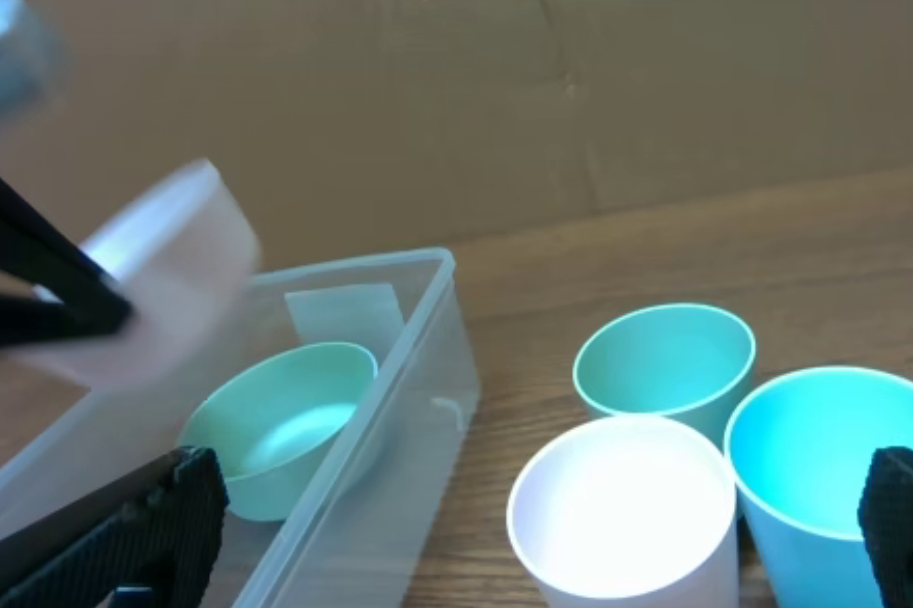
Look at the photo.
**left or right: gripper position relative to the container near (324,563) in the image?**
right

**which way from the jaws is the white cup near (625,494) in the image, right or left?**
right

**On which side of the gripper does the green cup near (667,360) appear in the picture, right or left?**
right

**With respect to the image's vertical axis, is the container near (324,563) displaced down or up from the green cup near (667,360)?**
down

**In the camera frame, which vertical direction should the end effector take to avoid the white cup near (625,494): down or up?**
up

